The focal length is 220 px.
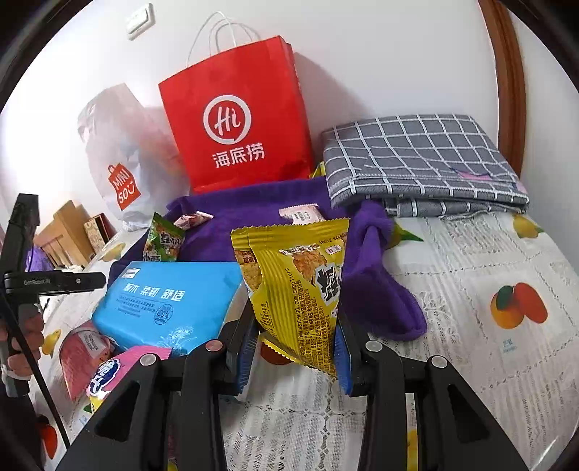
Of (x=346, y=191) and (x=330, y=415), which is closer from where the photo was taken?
(x=330, y=415)

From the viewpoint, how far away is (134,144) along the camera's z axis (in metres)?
0.303

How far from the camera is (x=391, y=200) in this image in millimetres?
250

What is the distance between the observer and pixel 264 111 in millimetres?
286

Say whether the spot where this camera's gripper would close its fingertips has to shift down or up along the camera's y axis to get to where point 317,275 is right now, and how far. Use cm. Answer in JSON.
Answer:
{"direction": "up", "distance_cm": 2.6}

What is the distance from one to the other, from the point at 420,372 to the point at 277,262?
0.223ft

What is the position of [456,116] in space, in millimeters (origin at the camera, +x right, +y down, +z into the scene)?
(327, -262, 301)

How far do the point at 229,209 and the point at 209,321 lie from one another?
0.906ft

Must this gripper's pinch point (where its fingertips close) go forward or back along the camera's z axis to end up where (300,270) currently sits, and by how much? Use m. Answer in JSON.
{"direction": "back", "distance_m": 0.047}

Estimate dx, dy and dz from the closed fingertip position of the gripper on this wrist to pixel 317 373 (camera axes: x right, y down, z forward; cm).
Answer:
(1.5, 5.1, 0.7)

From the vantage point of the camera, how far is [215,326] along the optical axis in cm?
11.5

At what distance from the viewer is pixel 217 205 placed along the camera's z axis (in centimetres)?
37.1

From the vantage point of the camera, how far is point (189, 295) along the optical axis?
0.443 feet

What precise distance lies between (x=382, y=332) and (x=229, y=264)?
0.403ft

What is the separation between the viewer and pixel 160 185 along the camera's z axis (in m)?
0.367

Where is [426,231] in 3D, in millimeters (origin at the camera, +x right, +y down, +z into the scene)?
(156, -18, 231)

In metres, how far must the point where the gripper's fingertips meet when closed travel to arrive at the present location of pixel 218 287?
0.052

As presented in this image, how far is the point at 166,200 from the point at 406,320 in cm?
44.2

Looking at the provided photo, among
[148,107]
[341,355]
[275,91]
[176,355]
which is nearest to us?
[341,355]

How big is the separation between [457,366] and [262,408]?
13.9 cm

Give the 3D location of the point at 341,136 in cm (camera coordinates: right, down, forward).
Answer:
(8.4, -19.7, 35.9)

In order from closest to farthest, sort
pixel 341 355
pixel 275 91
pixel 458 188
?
pixel 341 355 → pixel 458 188 → pixel 275 91

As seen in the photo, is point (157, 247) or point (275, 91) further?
point (275, 91)

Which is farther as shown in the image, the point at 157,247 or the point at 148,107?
the point at 148,107

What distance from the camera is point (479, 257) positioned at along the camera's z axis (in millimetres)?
178

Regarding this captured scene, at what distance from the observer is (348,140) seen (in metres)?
0.348

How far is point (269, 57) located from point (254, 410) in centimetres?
39.6
